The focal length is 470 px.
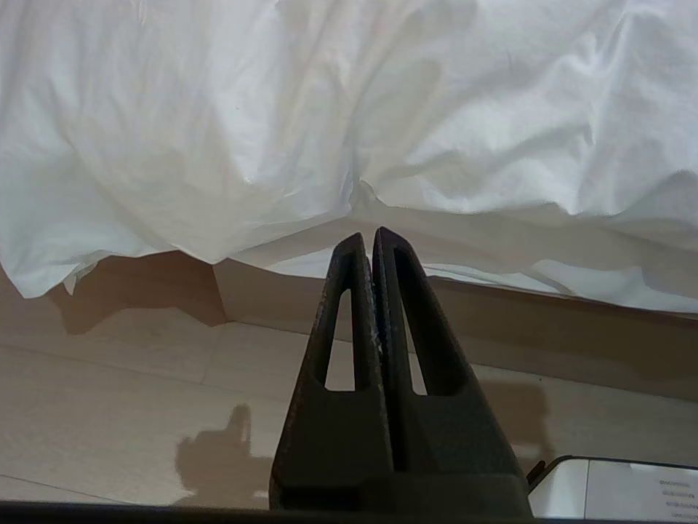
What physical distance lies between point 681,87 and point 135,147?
1.412 ft

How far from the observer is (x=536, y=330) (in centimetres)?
71.4

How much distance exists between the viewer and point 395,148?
380 mm

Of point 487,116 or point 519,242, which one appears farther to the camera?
point 519,242

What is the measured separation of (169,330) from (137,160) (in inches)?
19.57

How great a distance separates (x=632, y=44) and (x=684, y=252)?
21.0cm

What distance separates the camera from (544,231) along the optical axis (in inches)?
18.55

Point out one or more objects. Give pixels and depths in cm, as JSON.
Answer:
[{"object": "bed", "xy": [515, 306], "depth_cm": 67.6}, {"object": "floor", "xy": [44, 393], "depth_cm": 74.5}]

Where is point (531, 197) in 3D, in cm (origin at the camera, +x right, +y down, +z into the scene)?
(14.6, -5.1, 38.5)

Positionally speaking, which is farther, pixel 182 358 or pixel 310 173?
pixel 182 358

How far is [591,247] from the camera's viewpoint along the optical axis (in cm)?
48.0

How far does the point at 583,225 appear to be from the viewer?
45.0 cm

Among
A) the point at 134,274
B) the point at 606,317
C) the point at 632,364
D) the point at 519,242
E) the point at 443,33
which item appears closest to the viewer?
the point at 443,33

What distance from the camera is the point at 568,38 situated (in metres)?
0.349

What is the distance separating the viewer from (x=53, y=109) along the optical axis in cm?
40.5

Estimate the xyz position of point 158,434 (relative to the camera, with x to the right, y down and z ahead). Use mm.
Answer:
(-294, 267, 716)

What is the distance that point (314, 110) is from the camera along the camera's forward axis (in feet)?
1.241

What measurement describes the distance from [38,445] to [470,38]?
79.3 centimetres
